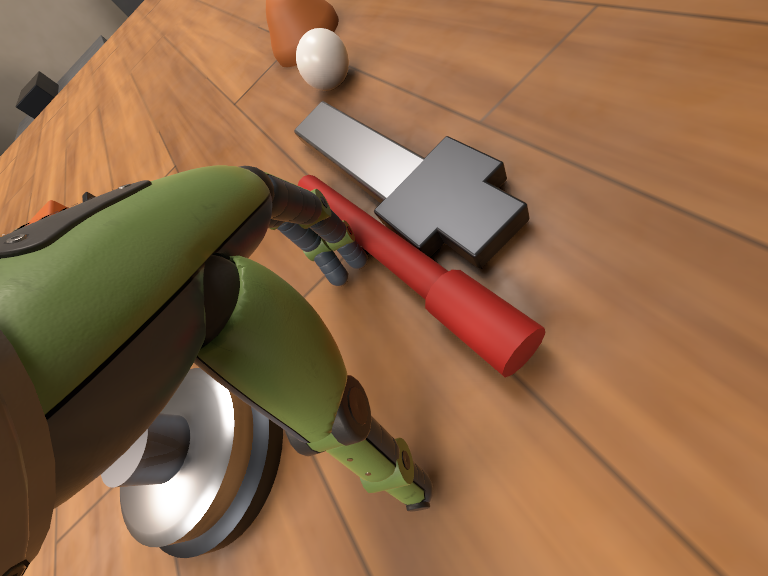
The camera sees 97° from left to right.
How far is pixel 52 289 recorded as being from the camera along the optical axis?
0.161 ft

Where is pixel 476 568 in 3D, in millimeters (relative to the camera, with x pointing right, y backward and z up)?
(38, -139, -115)

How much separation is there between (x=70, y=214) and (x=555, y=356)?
17.3 cm

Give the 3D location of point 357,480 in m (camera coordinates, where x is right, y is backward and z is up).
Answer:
(-0.014, -0.174, -0.099)

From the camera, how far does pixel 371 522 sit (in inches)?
6.43

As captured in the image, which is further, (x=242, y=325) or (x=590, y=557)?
(x=590, y=557)

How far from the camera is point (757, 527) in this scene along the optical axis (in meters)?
0.111

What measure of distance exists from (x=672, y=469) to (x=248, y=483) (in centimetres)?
19.4

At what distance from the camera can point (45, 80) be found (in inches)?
78.99

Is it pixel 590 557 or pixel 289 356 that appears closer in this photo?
pixel 289 356

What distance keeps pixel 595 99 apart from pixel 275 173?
10.32 inches

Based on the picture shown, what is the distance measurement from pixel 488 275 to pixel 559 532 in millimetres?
116

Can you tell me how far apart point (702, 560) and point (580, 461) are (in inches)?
1.63

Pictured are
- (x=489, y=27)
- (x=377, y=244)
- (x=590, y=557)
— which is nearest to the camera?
(x=590, y=557)

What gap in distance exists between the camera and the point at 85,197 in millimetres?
472

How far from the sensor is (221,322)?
0.245 ft

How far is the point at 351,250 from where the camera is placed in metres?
0.210

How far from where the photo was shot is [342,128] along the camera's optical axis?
0.279m

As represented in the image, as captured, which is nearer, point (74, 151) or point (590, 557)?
point (590, 557)

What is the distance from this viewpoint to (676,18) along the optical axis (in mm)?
199

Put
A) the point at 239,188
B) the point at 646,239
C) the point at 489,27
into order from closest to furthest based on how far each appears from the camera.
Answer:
the point at 239,188 < the point at 646,239 < the point at 489,27

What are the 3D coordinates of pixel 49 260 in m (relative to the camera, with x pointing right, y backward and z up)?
(-0.052, -0.052, 0.004)

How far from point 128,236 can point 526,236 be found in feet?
0.583
